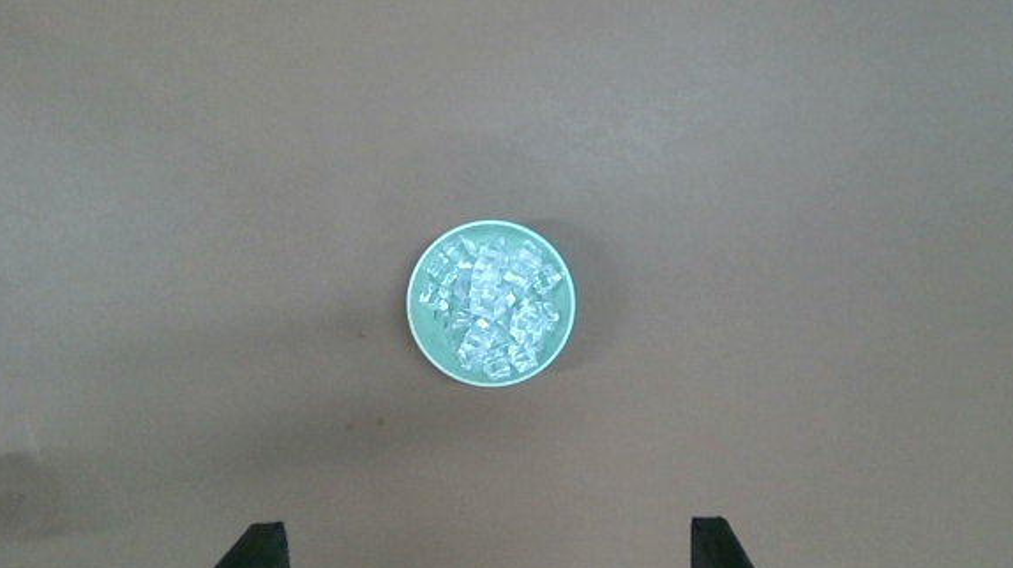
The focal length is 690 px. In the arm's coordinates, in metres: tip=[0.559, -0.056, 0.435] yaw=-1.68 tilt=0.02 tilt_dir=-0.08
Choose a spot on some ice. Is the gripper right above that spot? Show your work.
Ice: at (493, 298)
Going straight down, the gripper lands at: (517, 310)
Gap right in the image ≈ -0.020 m
Gap up in the image ≈ 0.009 m
Image right, in the arm's axes = (cos(yaw), sin(yaw)) = (cos(-1.68), sin(-1.68)) = (-0.109, -0.994)
Image up, in the arm's axes = (-sin(yaw), cos(yaw)) = (0.994, -0.109)
Move = gap right · image right + gap up · image up = -0.020 · (-0.109, -0.994) + 0.009 · (0.994, -0.109) = (0.011, 0.019) m
Target = tip + move = (0.559, -0.056) + (0.011, 0.019) = (0.570, -0.037) m
Length of the move = √(0.011² + 0.019²) = 0.022 m
Lined up (within 0.02 m)? 0.022 ≥ 0.02, so no
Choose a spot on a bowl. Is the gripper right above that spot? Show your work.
Bowl: at (419, 328)
Going straight down, the gripper lands at: (517, 310)
Gap right in the image ≈ -0.081 m
Gap up in the image ≈ -0.014 m
Image right, in the arm's axes = (cos(yaw), sin(yaw)) = (cos(-1.68), sin(-1.68)) = (-0.109, -0.994)
Image up, in the arm's axes = (-sin(yaw), cos(yaw)) = (0.994, -0.109)
Move = gap right · image right + gap up · image up = -0.081 · (-0.109, -0.994) + (-0.014) · (0.994, -0.109) = (-0.005, 0.082) m
Target = tip + move = (0.559, -0.056) + (-0.005, 0.082) = (0.554, 0.026) m
Length of the move = √((-0.005)² + 0.082²) = 0.082 m
Lined up (within 0.02 m)? 0.082 ≥ 0.02, so no
